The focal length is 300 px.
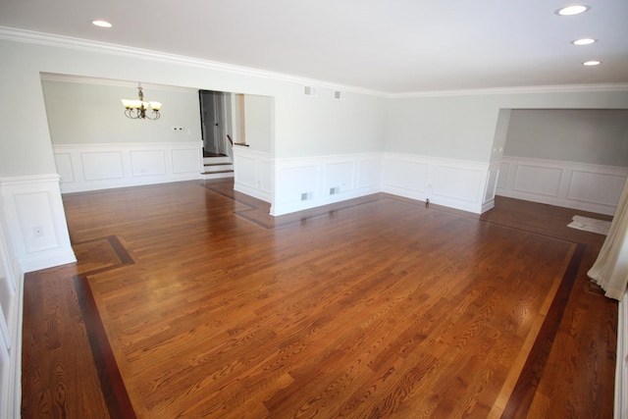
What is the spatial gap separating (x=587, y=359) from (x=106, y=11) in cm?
455

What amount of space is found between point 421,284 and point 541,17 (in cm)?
254

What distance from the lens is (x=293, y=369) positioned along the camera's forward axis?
7.12ft

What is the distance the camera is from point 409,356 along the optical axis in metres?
2.33

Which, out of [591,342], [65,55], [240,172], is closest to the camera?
[591,342]

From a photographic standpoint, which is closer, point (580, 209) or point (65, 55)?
point (65, 55)

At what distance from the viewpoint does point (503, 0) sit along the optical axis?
5.85 feet

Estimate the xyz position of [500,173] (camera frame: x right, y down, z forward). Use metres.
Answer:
(4.69, -0.91, 7.55)

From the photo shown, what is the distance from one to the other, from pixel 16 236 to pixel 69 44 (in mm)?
2096

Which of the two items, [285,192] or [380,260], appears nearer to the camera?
[380,260]

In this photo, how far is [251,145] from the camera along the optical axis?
256 inches

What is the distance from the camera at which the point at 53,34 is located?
2918mm

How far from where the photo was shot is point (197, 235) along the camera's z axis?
4.48 m

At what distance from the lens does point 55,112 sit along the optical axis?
6199 mm

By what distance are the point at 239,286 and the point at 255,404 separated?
1446mm

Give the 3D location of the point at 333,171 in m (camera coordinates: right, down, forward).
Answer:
(0.41, -0.81, 6.38)

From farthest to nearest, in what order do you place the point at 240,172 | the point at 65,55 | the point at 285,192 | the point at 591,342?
the point at 240,172
the point at 285,192
the point at 65,55
the point at 591,342

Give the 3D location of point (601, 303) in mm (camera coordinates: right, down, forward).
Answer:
(2966, 970, 3096)

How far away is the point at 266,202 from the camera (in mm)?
6332

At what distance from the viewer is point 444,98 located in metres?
6.18

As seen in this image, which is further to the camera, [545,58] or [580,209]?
[580,209]

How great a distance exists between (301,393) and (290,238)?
2671 millimetres

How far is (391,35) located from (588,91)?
425 cm
